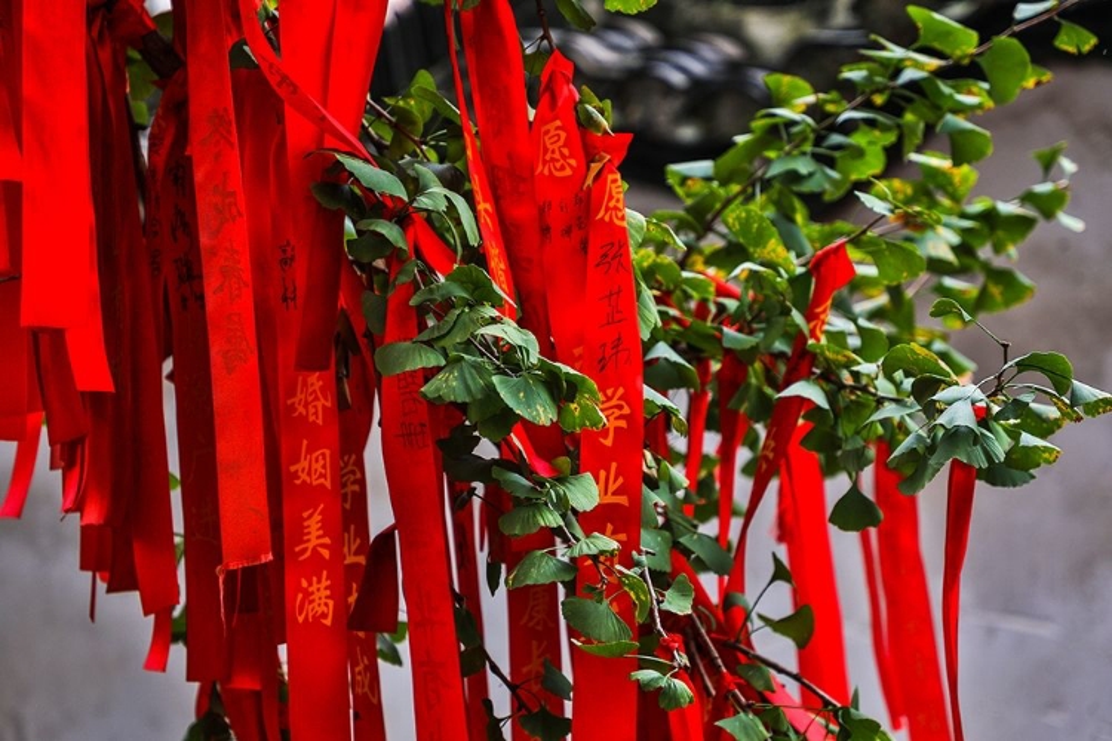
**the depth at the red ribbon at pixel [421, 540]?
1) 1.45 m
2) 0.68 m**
1

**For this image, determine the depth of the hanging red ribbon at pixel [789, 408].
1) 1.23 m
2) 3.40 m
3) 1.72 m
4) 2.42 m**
3

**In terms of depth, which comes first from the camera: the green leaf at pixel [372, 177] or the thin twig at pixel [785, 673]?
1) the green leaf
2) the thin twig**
1

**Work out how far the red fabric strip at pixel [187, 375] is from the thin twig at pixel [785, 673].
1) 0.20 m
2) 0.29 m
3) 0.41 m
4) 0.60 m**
4

